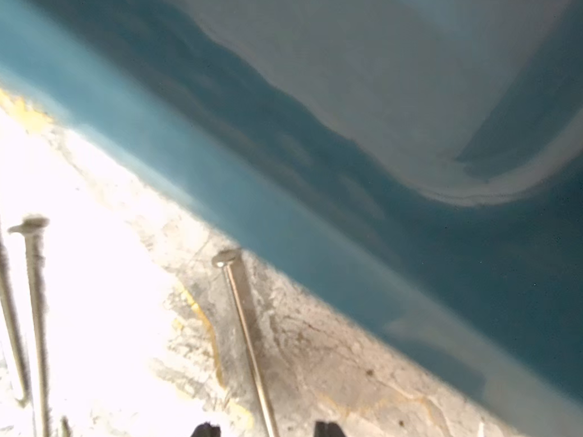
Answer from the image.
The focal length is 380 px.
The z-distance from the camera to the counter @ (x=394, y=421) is 116 millimetres.
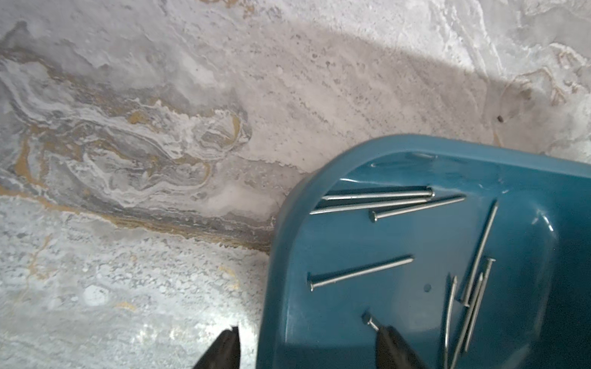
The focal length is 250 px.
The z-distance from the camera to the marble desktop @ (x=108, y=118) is 121 millimetres.
